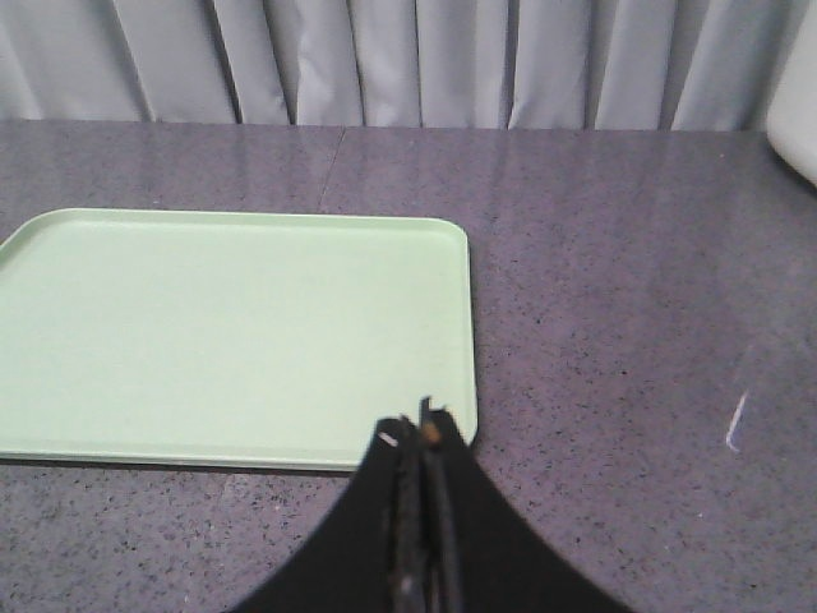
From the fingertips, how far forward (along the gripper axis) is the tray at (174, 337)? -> 11.6 inches
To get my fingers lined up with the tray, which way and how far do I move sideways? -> 6.4 inches to the left
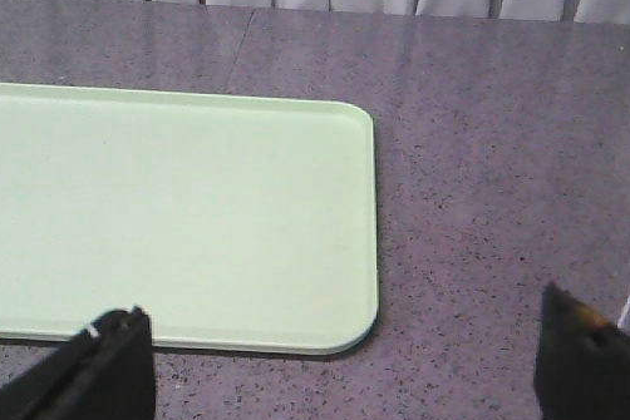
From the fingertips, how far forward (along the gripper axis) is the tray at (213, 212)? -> 11.8 inches
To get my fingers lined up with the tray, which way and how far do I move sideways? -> 3.4 inches to the left
